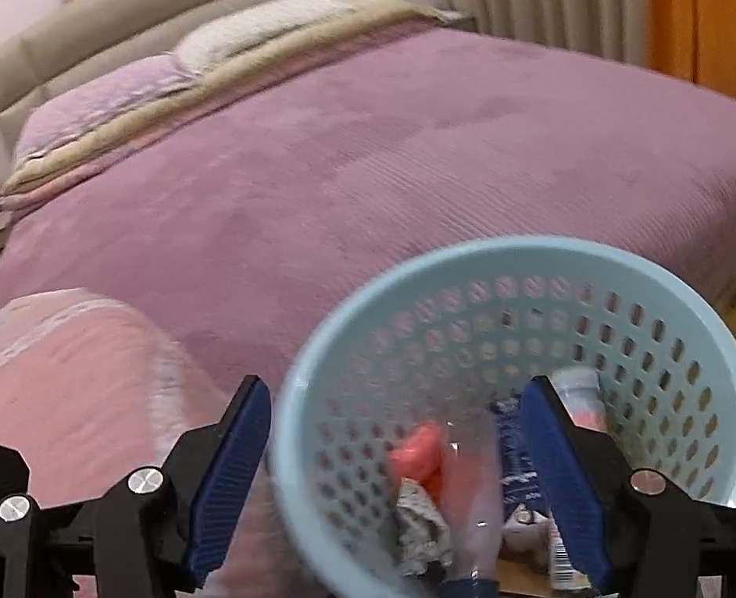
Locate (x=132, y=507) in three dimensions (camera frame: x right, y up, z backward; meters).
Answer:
(-0.043, -0.038, -0.074)

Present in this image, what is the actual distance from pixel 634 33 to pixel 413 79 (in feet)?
2.988

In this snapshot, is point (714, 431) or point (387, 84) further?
point (387, 84)

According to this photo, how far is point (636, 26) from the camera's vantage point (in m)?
1.316

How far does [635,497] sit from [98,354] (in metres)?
0.355

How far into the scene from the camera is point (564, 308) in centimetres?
33.9

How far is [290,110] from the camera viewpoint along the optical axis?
1234 mm

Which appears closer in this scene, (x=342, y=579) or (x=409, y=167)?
(x=342, y=579)

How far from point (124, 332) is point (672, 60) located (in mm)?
1792

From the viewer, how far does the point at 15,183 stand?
4.165ft

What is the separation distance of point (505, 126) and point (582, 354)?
63.7 cm

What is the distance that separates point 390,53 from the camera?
1.463m

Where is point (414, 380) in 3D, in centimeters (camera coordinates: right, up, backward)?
(3.6, -6.5, -37.8)

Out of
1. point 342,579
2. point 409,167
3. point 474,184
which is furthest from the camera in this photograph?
point 409,167

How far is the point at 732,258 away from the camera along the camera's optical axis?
0.681 meters

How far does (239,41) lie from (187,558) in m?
1.756

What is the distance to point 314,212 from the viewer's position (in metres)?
0.782

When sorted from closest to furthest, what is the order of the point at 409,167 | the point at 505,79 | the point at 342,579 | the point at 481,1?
1. the point at 342,579
2. the point at 409,167
3. the point at 505,79
4. the point at 481,1

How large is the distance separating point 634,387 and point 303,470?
9.41 inches

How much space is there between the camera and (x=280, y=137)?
1097mm

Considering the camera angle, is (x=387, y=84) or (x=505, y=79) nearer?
(x=505, y=79)

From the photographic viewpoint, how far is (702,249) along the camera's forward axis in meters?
0.596

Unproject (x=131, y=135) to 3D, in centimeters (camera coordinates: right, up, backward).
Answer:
(-78.1, 51.9, -137.8)
